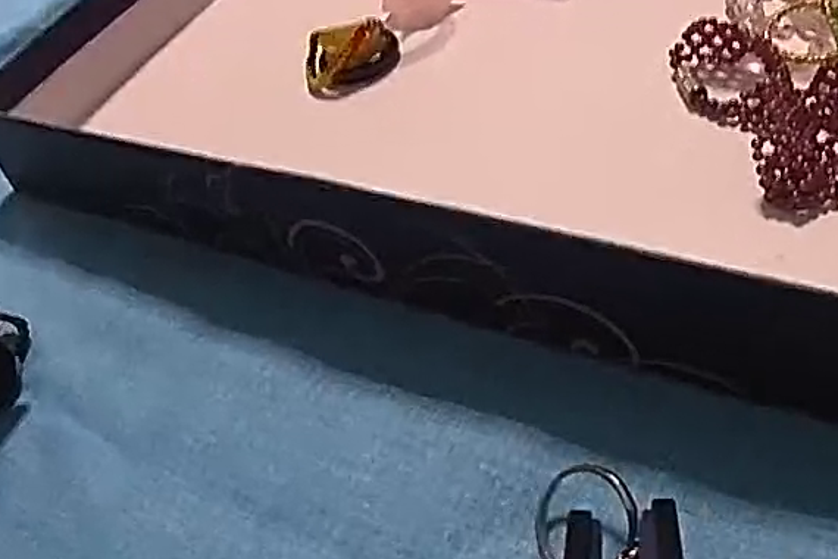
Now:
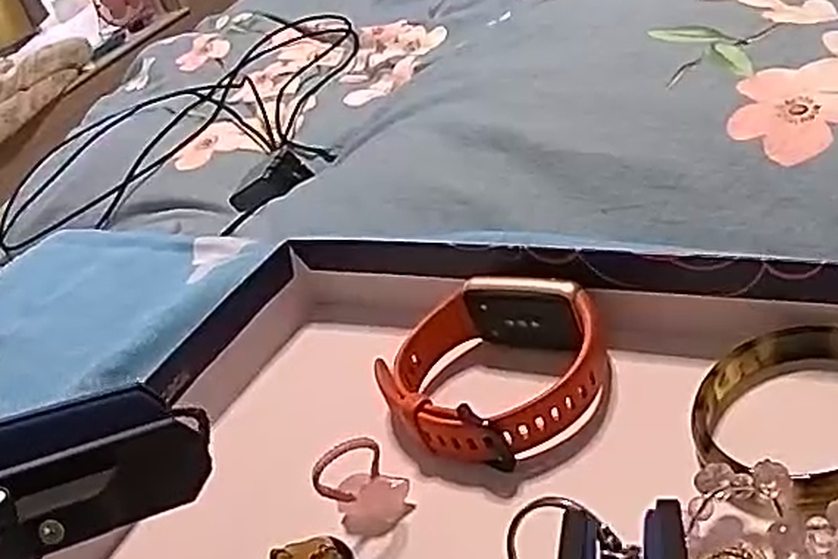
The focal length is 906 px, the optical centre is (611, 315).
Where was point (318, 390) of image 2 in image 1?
out of view
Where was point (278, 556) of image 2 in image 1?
[318, 38]
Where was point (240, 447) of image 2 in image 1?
out of view
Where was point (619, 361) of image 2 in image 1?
out of view
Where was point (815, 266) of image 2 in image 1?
out of view
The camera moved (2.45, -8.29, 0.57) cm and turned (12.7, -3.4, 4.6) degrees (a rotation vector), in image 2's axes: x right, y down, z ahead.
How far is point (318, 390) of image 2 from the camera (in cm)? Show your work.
Match in image 1: out of view, so can't triangulate
Estimated depth ≈ 30.5 cm
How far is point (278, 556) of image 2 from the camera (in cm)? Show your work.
Match in image 1: (318, 38)
Lens distortion: too large to triangulate
Estimated depth ≈ 23.2 cm
